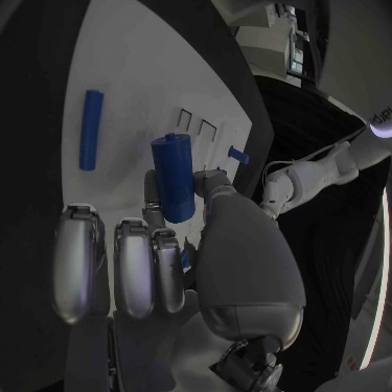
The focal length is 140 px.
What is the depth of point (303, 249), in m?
0.787
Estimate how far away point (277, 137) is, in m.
1.051
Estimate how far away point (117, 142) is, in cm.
11.9
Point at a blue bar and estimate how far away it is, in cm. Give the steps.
Position in the image: (90, 131)
Endpoints: (85, 171), (94, 90)
Size in the image = √((94 - 85)² + (171 - 90)²) = 81 px
Real size ≈ 5.1 cm
Depth = focal length · real size / size in the image = 140 · 5.1 / 81 = 8.8 cm
